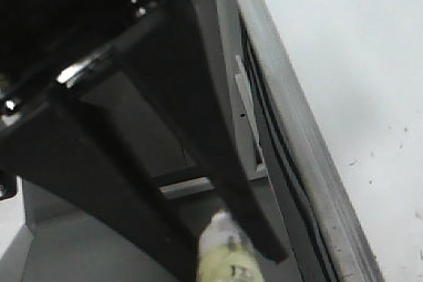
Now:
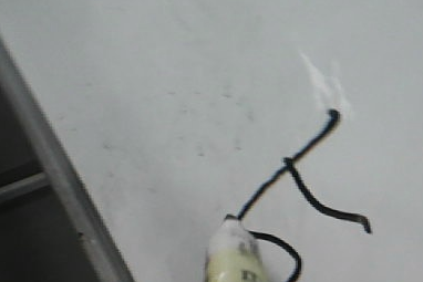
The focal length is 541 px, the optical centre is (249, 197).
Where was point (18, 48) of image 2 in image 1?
[303, 66]
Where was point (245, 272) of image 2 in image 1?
moved
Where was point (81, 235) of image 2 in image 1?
out of view
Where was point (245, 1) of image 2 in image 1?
out of view
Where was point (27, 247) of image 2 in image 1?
hidden
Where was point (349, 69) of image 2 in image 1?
out of view
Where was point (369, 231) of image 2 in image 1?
out of view
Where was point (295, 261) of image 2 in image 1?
out of view
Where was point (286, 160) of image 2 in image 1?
out of view
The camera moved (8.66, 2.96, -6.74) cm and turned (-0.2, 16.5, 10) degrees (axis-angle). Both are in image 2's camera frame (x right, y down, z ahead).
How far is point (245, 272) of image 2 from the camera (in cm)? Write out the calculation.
Match in image 1: it moved, so can't triangulate
Estimated depth: about 12.6 cm
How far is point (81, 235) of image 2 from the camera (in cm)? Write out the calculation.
Match in image 1: out of view, so can't triangulate
Estimated depth: about 31.3 cm
